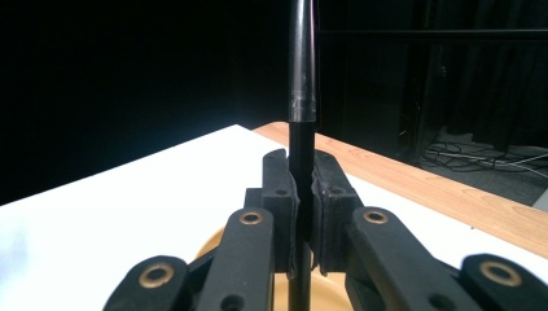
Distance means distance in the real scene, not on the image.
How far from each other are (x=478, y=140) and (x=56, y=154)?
85.78 inches

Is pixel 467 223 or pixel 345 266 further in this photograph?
pixel 467 223

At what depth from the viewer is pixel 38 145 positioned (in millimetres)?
780

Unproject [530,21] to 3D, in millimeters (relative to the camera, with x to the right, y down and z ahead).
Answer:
(1293, -677, 1422)

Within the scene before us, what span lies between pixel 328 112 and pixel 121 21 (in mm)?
1004

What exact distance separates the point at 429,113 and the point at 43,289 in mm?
1627

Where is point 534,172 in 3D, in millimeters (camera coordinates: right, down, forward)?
(1403, 94, 1514)

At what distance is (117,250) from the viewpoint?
0.880 feet

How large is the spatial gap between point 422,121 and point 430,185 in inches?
49.32

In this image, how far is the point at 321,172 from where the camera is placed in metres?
0.091

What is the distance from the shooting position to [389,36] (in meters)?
1.017

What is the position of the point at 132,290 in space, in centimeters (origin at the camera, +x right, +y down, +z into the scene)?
(-2.5, 2.4, 5.0)

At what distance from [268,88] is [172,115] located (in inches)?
18.62

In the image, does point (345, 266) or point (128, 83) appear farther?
point (128, 83)

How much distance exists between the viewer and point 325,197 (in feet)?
0.251

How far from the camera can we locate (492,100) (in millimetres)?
1645

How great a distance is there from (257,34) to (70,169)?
33.53 inches

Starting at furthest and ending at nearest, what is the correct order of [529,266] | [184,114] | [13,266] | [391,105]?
[391,105] > [184,114] > [13,266] > [529,266]

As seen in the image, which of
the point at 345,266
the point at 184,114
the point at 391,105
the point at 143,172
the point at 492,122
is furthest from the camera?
the point at 492,122

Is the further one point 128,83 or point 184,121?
point 184,121

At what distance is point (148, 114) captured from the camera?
38.08 inches

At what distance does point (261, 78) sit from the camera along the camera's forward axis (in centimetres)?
126.6

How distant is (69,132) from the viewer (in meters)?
0.821
